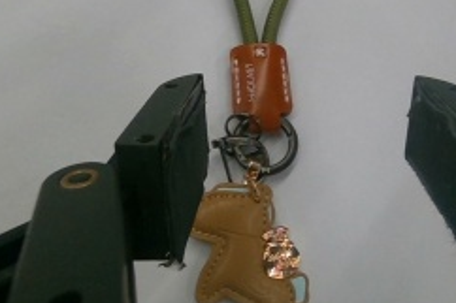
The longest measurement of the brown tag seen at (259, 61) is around 0.038 meters.
